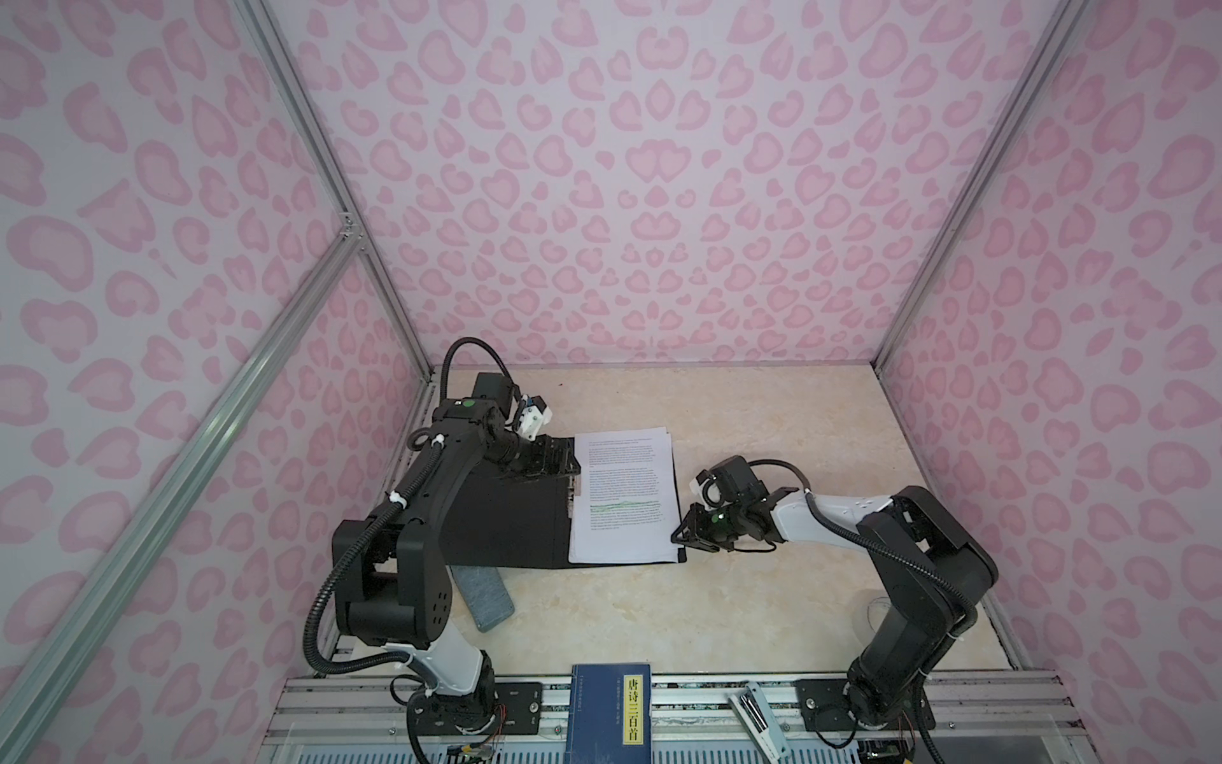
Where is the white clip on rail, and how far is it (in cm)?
(748, 699), 73.7 cm
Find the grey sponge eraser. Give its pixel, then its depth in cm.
(490, 605), 82.6 cm
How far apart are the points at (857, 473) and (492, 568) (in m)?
0.78
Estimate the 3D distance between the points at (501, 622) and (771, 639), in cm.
46.7
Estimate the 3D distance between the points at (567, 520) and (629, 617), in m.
0.22
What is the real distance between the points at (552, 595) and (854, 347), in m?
0.96
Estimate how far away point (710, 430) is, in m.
1.11
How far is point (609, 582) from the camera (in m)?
0.88
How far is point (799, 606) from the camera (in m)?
0.86
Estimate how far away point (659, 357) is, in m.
1.25
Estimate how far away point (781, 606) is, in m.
0.85
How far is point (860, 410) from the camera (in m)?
1.15
